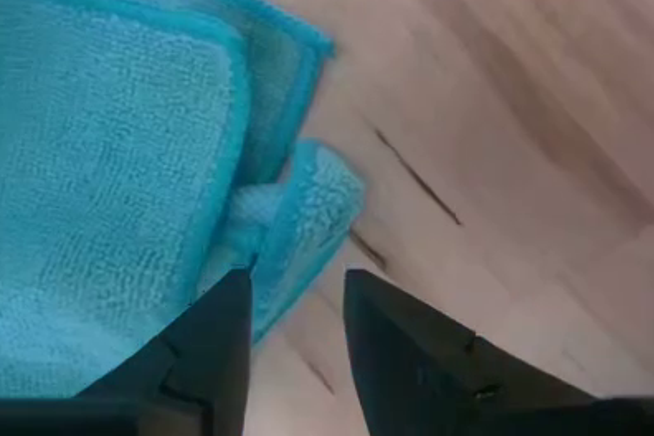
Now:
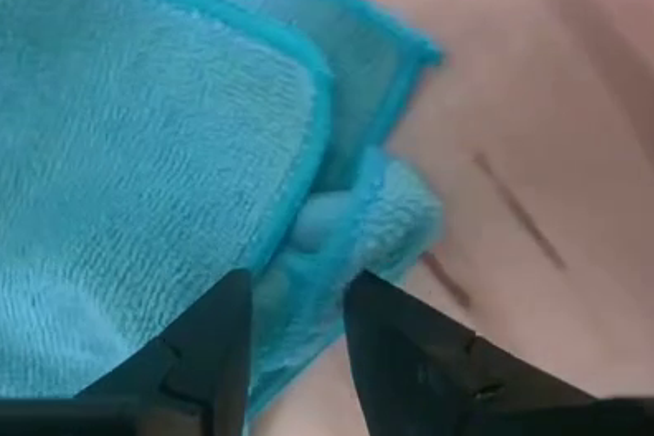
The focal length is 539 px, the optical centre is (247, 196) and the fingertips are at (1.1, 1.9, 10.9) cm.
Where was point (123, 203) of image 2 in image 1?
[76, 207]
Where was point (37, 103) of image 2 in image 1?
out of view
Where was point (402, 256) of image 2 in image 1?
[334, 233]
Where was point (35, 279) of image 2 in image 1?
out of view
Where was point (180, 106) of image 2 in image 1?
[114, 105]
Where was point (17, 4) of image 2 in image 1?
out of view
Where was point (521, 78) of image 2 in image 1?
[404, 62]
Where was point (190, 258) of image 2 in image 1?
[148, 253]
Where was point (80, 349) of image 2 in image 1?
[50, 353]
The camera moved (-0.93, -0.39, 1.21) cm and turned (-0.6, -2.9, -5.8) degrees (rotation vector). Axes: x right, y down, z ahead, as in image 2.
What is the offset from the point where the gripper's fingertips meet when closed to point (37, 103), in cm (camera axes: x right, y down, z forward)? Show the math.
Same point in image 1: out of view, so can't triangulate
Estimated depth ≈ 12.1 cm
Right of the camera = (x - centre x) · depth / focal length = (37 - 247) · 12.1 / 539 = -4.7 cm
Down from the camera = (y - centre y) · depth / focal length = (103 - 196) · 12.1 / 539 = -2.1 cm
From the fingertips = (right, down, depth) - fingertips = (-4.7, -2.1, 12.1) - (1.1, 1.9, 10.9) = (-5.8, -4.0, 1.2) cm
If I closed now, would that point be between the fingertips? no
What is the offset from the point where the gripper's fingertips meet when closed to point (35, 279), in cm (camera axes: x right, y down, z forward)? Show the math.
Same point in image 1: out of view, so can't triangulate
Estimated depth ≈ 12.9 cm
Right of the camera = (x - centre x) · depth / focal length = (35 - 247) · 12.9 / 539 = -5.1 cm
Down from the camera = (y - centre y) · depth / focal length = (279 - 196) · 12.9 / 539 = 2.0 cm
From the fingertips = (right, down, depth) - fingertips = (-5.1, 2.0, 12.9) - (1.1, 1.9, 10.9) = (-6.2, 0.1, 2.0) cm
If I closed now, would that point be between the fingertips? no
